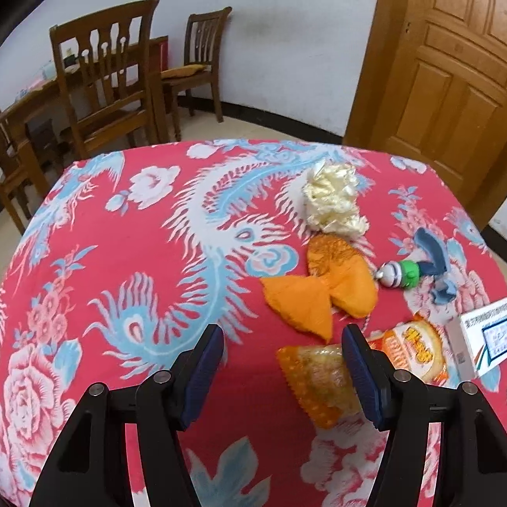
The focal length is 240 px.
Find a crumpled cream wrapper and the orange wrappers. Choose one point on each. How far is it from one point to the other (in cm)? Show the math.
Crumpled cream wrapper: at (335, 203), depth ≈ 15.7 cm
Orange wrappers: at (321, 293), depth ≈ 14.3 cm
Offset in the image plane ≈ 6.0 cm
Depth offset = 15.7 − 14.3 = 1.4 cm
Distance = √(offset in the image plane² + depth offset²) = √(6.0² + 1.4²) = 6.2 cm
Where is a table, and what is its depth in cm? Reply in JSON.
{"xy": [94, 273], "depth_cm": 14.8}
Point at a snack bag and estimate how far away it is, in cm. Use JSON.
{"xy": [404, 351], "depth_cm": 11.9}
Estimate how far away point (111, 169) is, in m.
0.225
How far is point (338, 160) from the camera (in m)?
0.269
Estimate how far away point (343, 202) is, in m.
0.157
